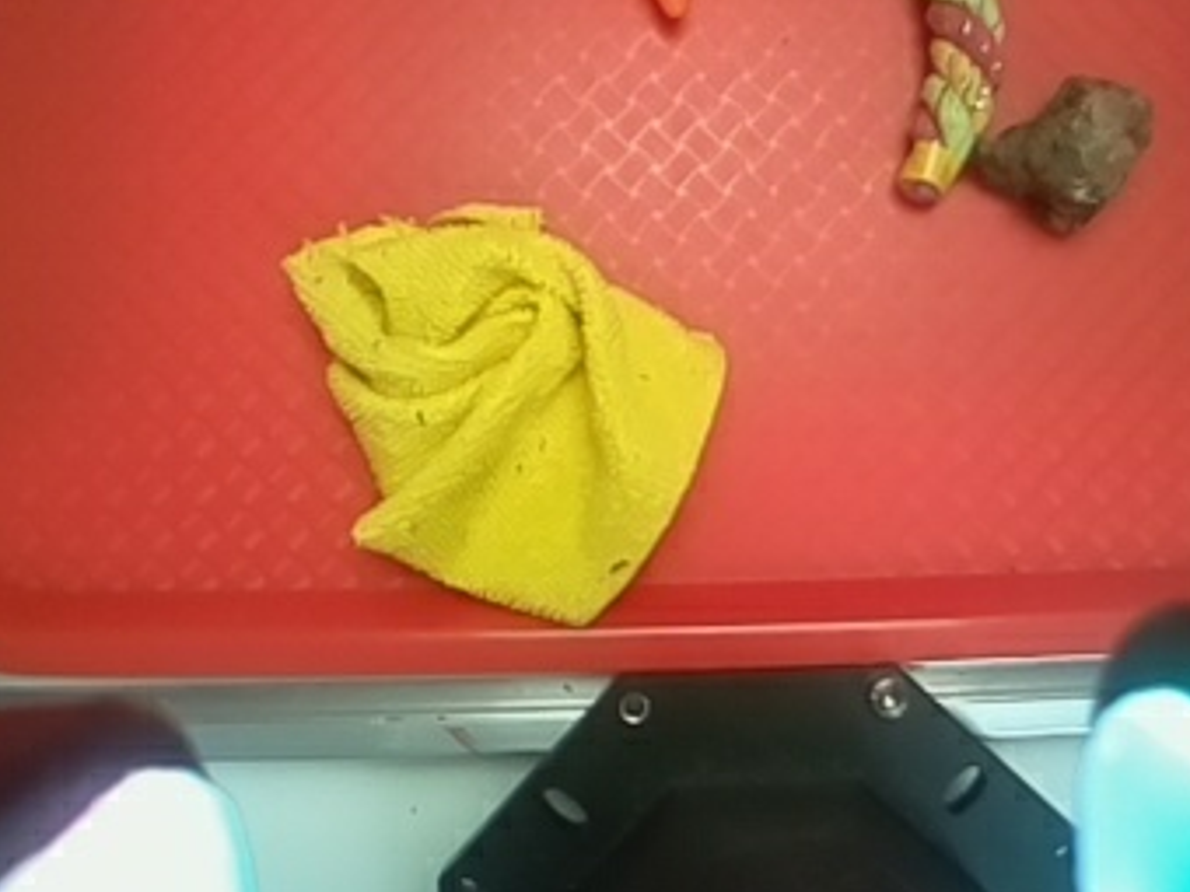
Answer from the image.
Suppose the robot's fingers can barely span the yellow cloth at 509,407. Would they span the small brown rock at 1076,145?
Answer:
yes
If a short strip of tape had to go all the way around its width, which is it more likely to reach around, the small brown rock at 1076,145 or the yellow cloth at 509,407?
Answer:
the small brown rock
Would the small brown rock at 1076,145 be cut away before the middle if you cropped the photo bit by bit from its right side?
Answer:
yes
